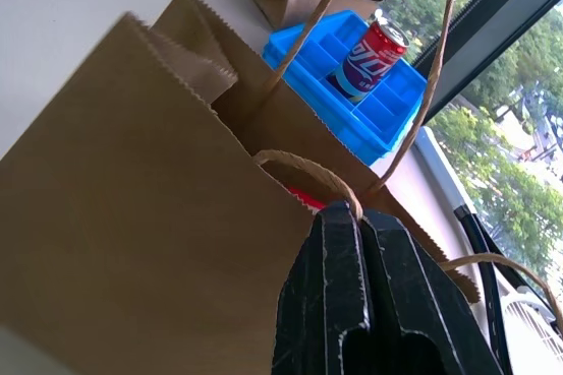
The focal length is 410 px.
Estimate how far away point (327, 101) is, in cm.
42.5
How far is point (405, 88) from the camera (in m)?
0.610
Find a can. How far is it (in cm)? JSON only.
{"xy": [366, 55], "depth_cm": 47.9}
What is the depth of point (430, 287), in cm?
6.5
